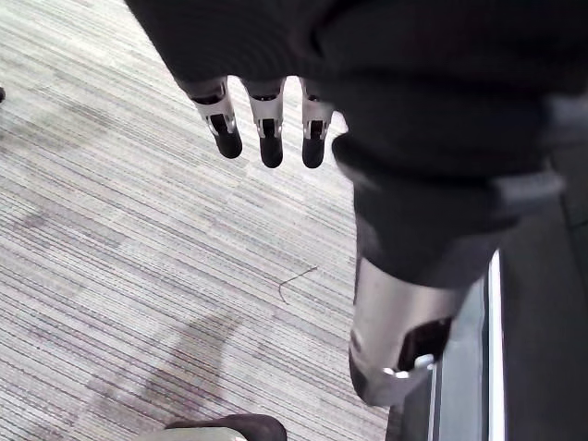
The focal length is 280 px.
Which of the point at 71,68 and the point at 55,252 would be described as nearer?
the point at 55,252

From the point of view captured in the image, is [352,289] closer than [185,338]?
No

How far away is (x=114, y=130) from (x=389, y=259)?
75.7 cm

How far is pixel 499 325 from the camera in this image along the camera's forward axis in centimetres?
43.8

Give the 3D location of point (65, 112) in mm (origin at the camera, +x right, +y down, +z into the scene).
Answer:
(-513, -242, 650)

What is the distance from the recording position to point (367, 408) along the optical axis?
472mm

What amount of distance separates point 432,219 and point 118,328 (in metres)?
0.53

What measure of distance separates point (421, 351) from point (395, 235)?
44mm

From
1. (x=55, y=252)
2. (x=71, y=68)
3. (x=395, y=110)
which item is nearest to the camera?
(x=395, y=110)

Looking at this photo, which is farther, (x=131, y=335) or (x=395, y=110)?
(x=131, y=335)

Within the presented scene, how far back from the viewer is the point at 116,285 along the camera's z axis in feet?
1.59

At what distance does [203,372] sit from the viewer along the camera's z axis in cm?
44.5

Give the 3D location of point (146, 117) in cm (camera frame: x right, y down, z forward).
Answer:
(-35.8, -24.9, 70.1)

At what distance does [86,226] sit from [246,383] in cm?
40.0

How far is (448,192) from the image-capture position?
0.06 meters

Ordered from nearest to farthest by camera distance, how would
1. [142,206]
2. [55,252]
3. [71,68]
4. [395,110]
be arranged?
[395,110], [55,252], [142,206], [71,68]

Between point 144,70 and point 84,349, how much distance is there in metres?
0.71

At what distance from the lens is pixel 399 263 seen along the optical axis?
0.239 feet

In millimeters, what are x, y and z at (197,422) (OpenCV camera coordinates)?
(-142, 297, 410)

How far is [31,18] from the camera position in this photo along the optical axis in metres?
0.80

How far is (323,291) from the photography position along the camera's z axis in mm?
570

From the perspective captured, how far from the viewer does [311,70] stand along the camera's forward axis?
0.07m

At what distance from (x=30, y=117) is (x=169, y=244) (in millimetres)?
430
